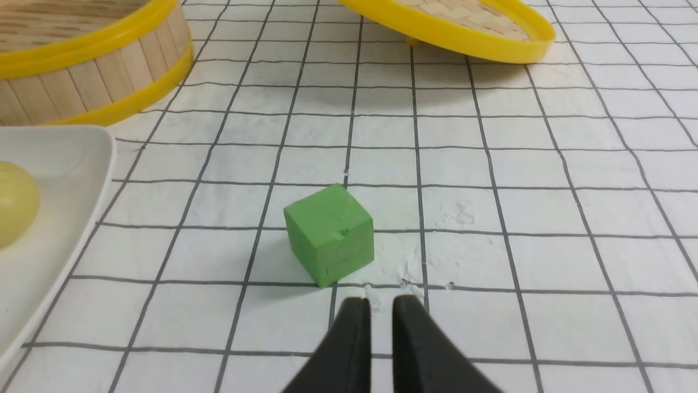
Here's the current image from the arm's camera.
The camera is twenty-two centimetres above the table.
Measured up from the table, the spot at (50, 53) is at seven centimetres.
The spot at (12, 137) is two centimetres above the table.
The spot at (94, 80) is four centimetres above the table.
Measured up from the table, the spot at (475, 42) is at six centimetres.
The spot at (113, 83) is three centimetres above the table.
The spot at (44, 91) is four centimetres above the table.
